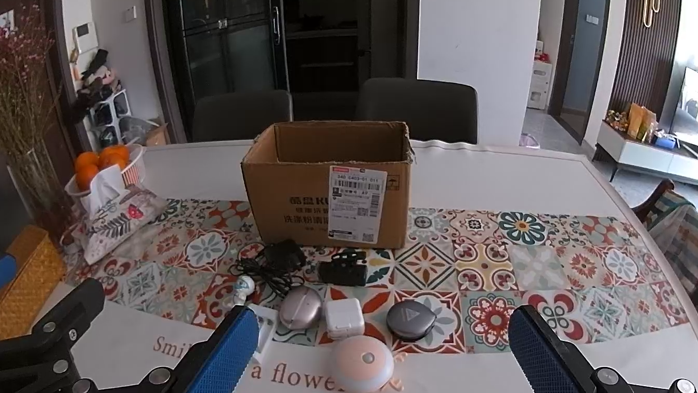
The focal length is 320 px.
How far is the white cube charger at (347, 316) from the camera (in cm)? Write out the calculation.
Real size ≈ 4.5 cm
Opposite edges: (325, 321), (362, 314)
Apparent size = √((362 − 325)² + (321 − 314)²) = 38 px
Distance = focal length × real size ÷ apparent size = 320 × 4.5 ÷ 38 = 37.9 cm
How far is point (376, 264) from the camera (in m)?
0.479
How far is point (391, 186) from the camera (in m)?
0.422
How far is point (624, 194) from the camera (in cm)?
198.9
